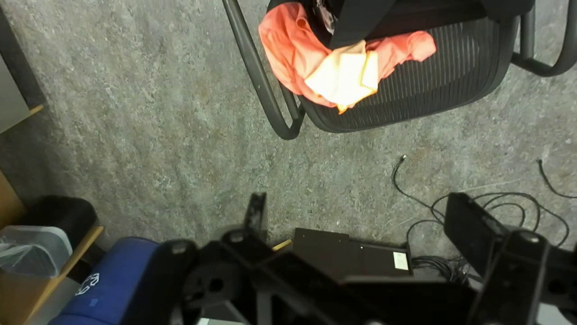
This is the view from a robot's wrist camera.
1. Could you estimate how far the pale yellow cloth at (345, 76) is from the camera?
705 millimeters.
2. Tell me the distance between the camera and the point at (547, 54).
1181 millimeters.
3. Please report the distance between the lens and the peach sweatshirt at (290, 54).
753 millimeters.
4. Depth estimate for the point at (437, 52), please.
801 millimeters.
